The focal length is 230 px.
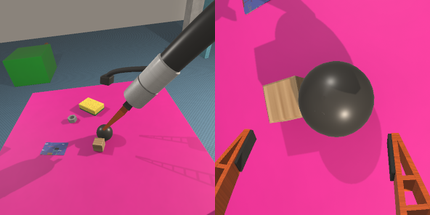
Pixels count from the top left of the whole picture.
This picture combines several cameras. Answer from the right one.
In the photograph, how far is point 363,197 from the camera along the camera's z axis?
0.19 metres

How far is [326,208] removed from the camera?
205mm

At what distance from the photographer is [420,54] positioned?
0.17 metres

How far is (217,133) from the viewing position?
0.25 meters

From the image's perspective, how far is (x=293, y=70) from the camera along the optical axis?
0.21 m

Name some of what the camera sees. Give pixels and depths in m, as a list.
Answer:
- ball [335,99]: 0.142 m
- cube [282,100]: 0.182 m

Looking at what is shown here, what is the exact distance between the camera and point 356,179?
0.20 meters

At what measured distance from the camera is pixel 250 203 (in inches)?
9.30

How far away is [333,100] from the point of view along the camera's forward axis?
14.2 centimetres
